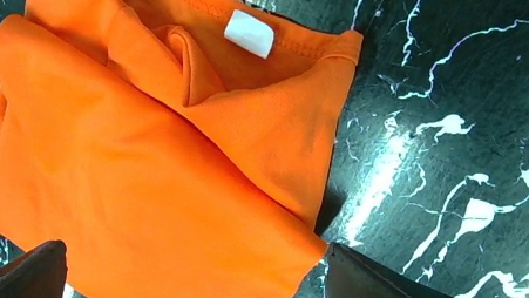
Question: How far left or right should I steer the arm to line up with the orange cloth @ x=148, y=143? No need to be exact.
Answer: 25 mm left.

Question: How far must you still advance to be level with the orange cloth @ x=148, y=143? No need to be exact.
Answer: Around 99 mm.

